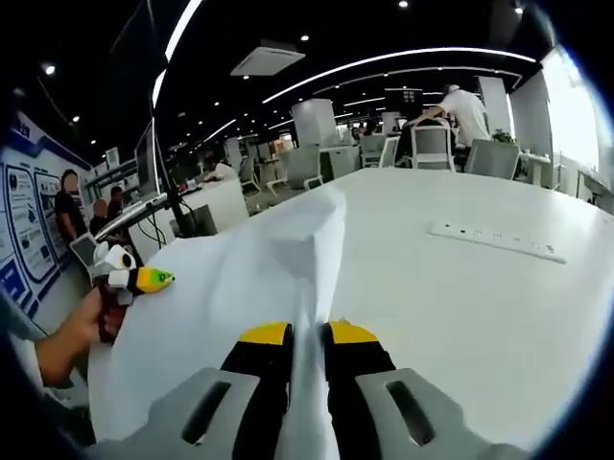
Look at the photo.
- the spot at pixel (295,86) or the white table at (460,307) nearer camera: the white table at (460,307)
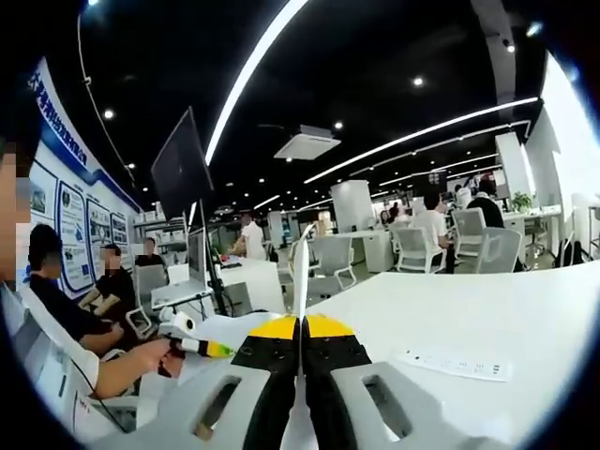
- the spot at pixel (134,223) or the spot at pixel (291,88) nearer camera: the spot at pixel (291,88)
